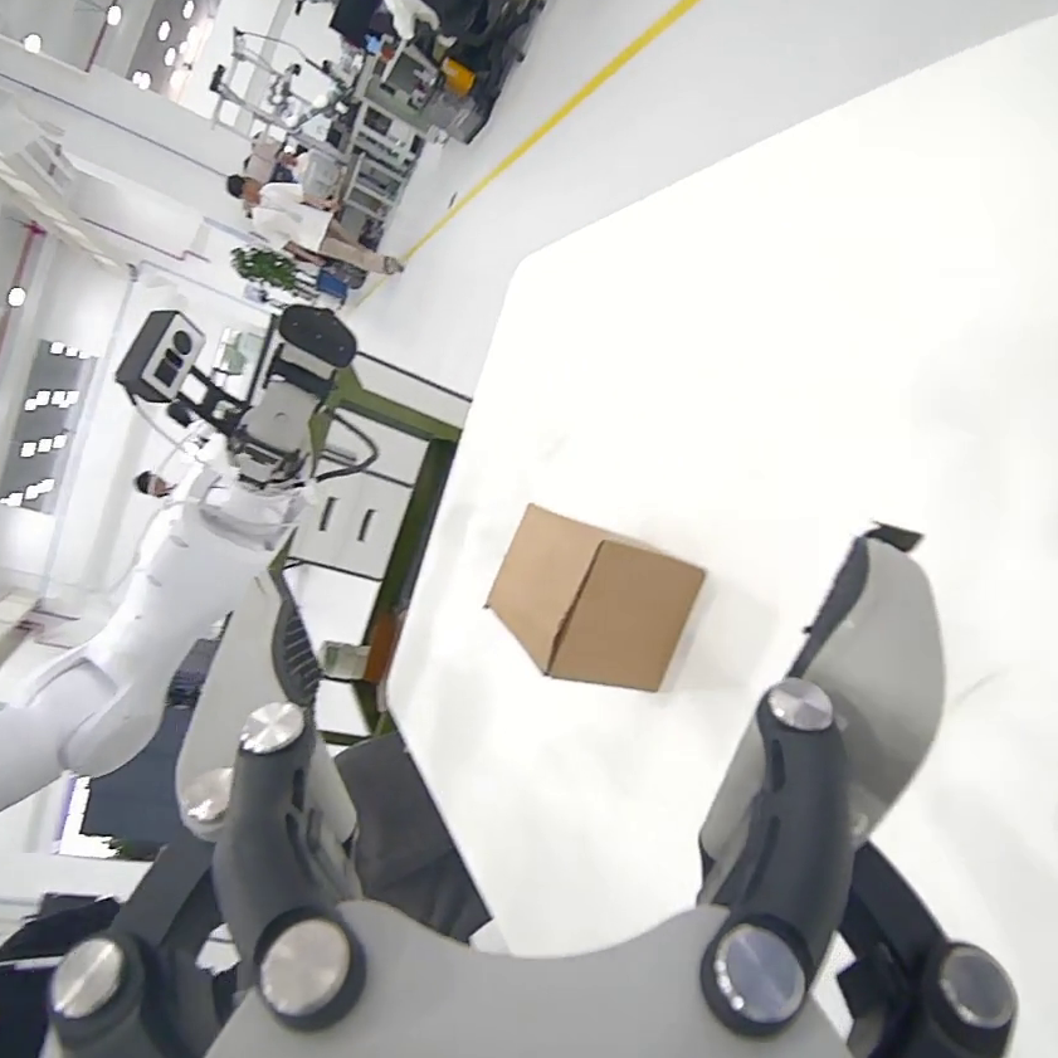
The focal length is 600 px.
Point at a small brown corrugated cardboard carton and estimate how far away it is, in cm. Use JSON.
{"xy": [596, 605], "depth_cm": 32.1}
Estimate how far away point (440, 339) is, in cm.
302.9
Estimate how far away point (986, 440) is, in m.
0.231
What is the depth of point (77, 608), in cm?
518.1
